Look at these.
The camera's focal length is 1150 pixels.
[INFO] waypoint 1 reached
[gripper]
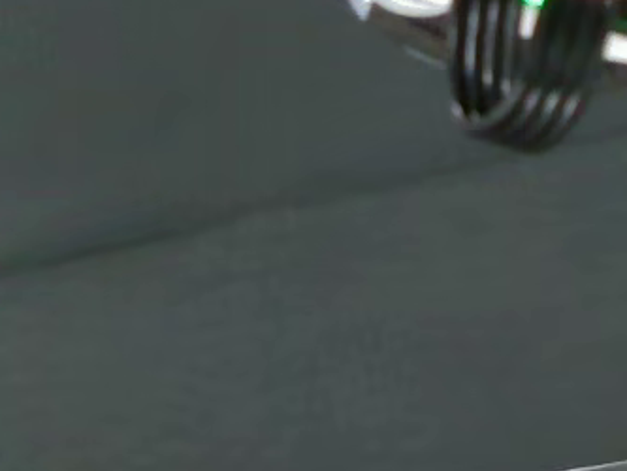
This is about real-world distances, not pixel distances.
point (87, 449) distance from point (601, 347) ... 0.223 m.
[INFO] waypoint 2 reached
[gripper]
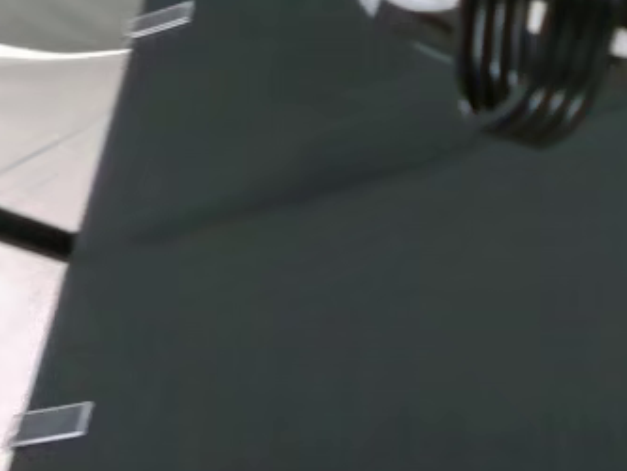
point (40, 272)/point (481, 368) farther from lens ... Point (40, 272).
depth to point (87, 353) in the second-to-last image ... 0.541 m.
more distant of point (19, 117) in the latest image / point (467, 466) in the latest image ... Point (19, 117) in the latest image.
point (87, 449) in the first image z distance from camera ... 0.504 m.
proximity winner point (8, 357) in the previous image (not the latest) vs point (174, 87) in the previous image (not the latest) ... Point (8, 357) in the previous image (not the latest).
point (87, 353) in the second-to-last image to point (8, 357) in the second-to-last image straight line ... 0.042 m.
